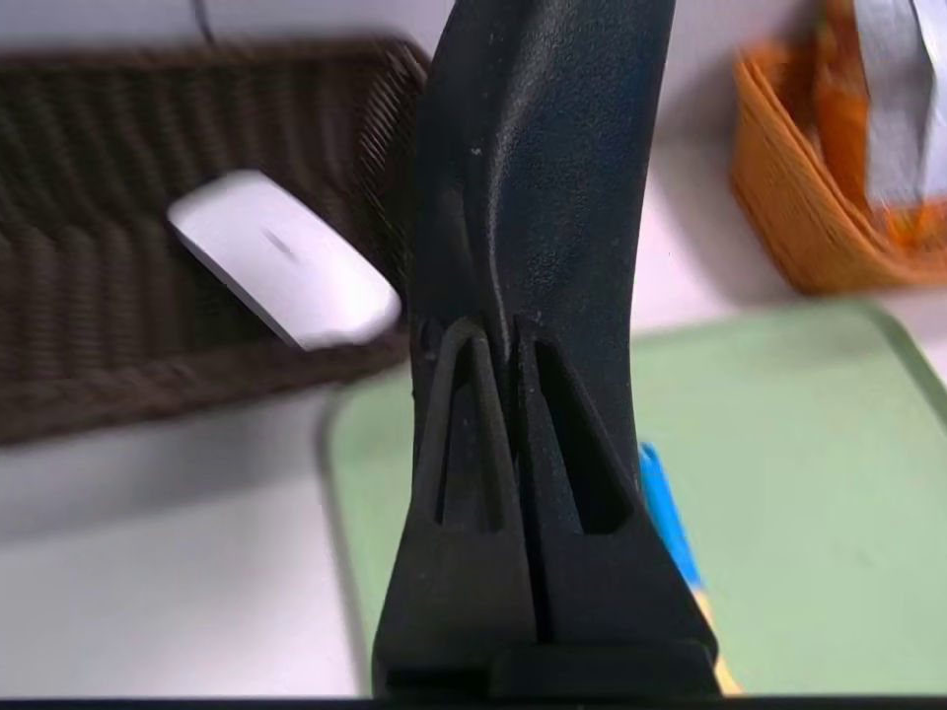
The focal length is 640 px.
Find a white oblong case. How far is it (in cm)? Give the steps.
Location: (280, 260)
Opposite edges: (245, 304), (324, 220)
Apparent size = √((324 − 245)² + (304 − 220)²) = 115 px
Actual size ≈ 6.4 cm
Distance = focal length × actual size / apparent size = 640 × 6.4 / 115 = 35.6 cm
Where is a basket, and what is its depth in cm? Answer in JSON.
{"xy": [15, 248], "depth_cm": 36.1}
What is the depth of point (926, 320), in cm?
43.3
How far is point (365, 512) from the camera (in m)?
0.32
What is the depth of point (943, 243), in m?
0.43
